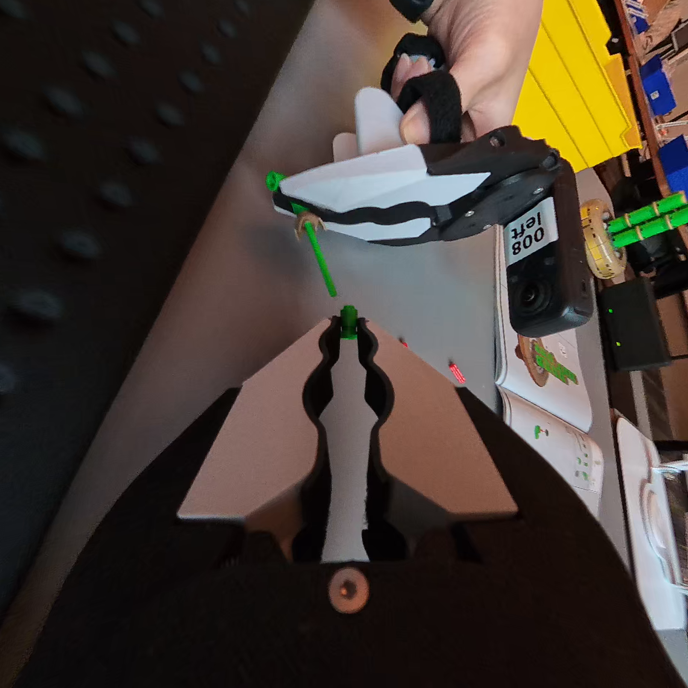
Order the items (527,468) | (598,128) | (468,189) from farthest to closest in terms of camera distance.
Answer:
(598,128) → (468,189) → (527,468)

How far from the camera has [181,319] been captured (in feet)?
0.456

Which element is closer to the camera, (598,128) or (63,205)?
(63,205)

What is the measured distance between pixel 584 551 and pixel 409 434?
0.122ft

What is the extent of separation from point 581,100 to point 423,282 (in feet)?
1.060

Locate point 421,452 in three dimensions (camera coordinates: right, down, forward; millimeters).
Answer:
(17, 24, 75)

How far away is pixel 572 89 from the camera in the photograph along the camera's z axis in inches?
14.34

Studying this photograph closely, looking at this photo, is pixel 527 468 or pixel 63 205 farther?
pixel 63 205

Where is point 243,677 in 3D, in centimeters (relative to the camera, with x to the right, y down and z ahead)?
(-1.2, 4.1, 4.2)

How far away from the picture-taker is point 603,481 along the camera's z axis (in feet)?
1.180

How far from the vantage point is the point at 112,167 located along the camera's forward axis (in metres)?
0.116

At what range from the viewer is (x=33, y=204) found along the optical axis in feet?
0.331

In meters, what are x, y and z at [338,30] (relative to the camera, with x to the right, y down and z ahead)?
(-0.003, -0.225, 0.253)

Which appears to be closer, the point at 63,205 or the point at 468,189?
the point at 63,205

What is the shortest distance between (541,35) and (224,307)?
41.5cm

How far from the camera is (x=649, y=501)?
41.1 cm

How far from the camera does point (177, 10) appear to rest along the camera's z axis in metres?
0.148

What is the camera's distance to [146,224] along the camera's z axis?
120mm

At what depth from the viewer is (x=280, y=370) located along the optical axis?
0.103 m

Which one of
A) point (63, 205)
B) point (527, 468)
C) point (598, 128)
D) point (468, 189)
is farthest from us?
point (598, 128)

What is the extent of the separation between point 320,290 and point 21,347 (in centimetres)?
12.1
